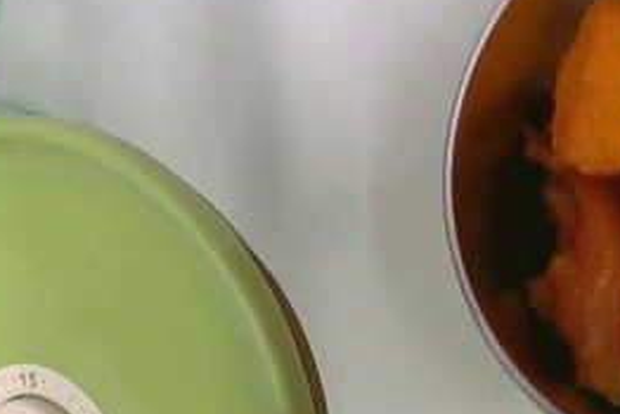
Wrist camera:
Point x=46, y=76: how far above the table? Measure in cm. It's 0.0 centimeters up.
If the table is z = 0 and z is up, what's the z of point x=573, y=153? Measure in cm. Its height is 4.8 centimeters.
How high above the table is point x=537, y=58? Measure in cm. Its height is 5.0 centimeters.
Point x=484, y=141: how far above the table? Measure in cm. It's 5.6 centimeters up.
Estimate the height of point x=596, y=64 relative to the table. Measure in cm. It's 5.0 centimeters up.
